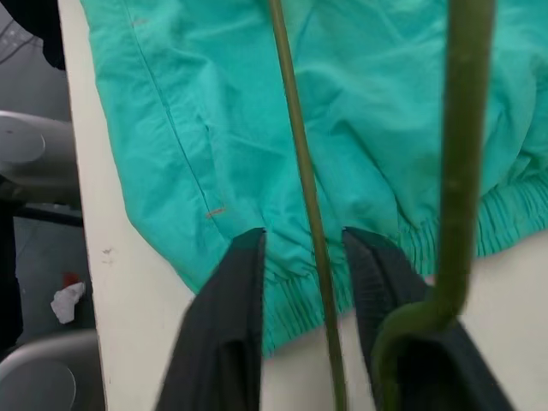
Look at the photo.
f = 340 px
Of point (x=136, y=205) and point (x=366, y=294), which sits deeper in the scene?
Point (x=136, y=205)
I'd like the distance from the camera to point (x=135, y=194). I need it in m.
About 0.143 m
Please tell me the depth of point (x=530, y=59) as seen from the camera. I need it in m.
About 0.141 m
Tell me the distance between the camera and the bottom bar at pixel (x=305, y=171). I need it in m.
About 0.132 m
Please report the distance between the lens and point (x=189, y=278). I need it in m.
About 0.134 m
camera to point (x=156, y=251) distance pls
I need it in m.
About 0.142 m
